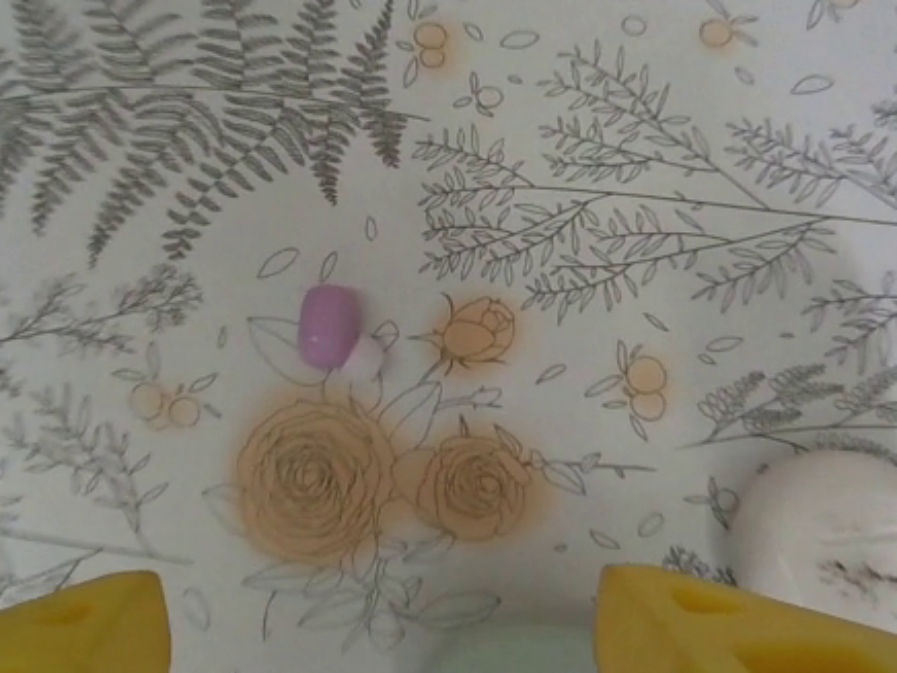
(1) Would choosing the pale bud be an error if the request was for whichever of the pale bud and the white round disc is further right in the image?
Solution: yes
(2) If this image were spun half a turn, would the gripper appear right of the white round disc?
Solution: yes
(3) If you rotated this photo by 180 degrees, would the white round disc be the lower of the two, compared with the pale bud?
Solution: no
